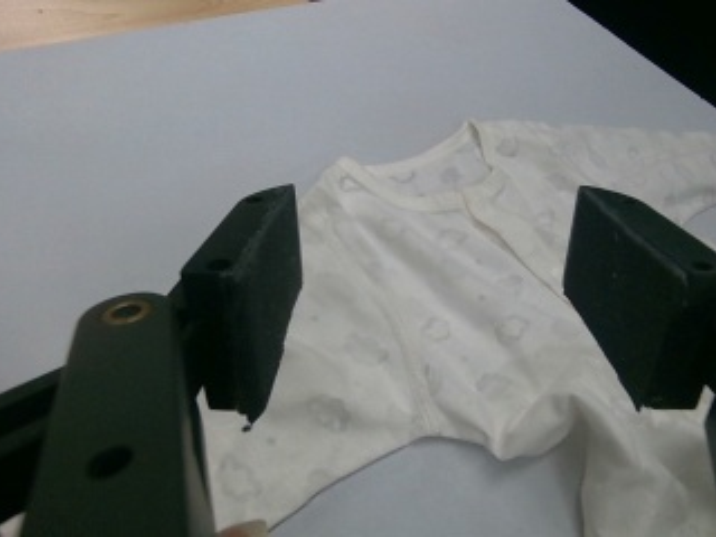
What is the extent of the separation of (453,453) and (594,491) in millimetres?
67

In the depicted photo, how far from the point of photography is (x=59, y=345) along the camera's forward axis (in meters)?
0.21

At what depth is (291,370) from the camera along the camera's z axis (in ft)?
0.71

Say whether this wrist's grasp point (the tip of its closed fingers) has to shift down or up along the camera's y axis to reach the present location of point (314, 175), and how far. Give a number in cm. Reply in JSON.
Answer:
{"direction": "up", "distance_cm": 5.0}

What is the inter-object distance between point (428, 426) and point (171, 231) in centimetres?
15.6

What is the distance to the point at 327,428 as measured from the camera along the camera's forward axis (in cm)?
20.5

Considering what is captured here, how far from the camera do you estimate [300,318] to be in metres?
0.23

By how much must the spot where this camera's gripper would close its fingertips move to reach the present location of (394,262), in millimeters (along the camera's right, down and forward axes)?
(6, 2, 152)

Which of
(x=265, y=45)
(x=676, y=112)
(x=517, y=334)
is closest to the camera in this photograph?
(x=517, y=334)

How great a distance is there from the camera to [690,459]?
8.76 inches

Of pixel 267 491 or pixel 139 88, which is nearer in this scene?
pixel 267 491

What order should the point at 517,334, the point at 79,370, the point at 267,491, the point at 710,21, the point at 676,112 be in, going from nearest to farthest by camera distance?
the point at 79,370
the point at 267,491
the point at 517,334
the point at 676,112
the point at 710,21

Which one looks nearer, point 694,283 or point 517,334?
point 694,283

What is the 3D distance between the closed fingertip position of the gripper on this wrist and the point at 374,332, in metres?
0.13

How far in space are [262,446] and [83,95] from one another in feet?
0.76

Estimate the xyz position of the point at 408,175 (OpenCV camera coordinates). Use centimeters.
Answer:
(3.2, -5.7, 30.0)

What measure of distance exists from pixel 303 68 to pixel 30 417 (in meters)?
0.32

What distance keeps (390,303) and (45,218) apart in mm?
168

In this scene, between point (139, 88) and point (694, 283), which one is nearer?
point (694, 283)

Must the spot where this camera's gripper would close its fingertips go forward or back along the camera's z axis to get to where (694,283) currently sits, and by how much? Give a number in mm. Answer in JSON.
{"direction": "back", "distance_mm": 35}

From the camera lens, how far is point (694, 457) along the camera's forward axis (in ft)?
0.73

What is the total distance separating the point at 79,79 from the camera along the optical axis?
0.987 ft

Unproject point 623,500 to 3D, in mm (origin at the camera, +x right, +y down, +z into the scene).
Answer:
(120, 105, 207)

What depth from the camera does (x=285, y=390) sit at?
21.2 cm

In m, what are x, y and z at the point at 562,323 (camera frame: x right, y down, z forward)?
(0.113, 0.030, 0.257)

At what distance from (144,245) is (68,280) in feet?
0.12

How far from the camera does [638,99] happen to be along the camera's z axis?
41.9 cm
